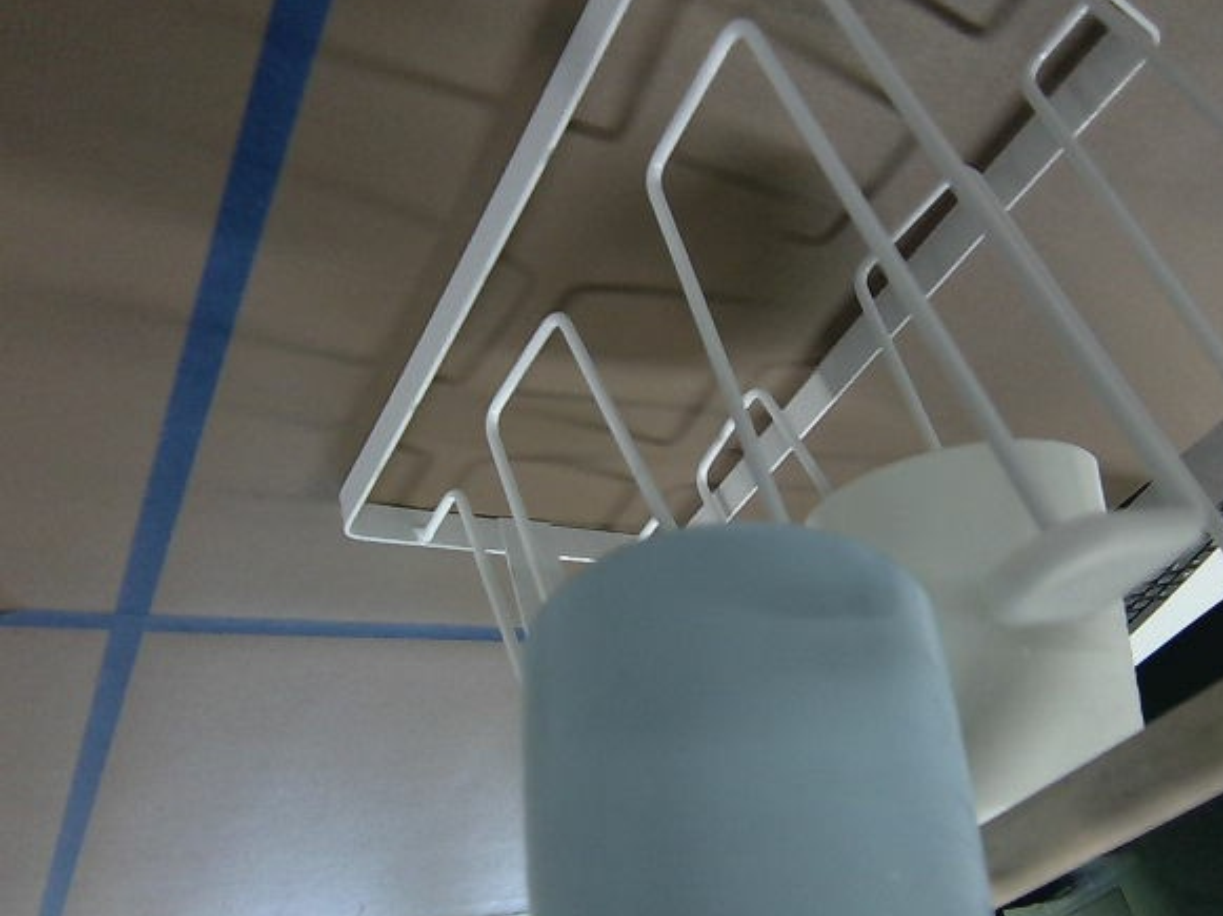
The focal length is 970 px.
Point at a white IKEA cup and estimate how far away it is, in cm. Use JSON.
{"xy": [750, 803], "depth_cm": 11.1}
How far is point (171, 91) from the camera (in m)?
0.194
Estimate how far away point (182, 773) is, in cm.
41.0
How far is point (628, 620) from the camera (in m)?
0.123
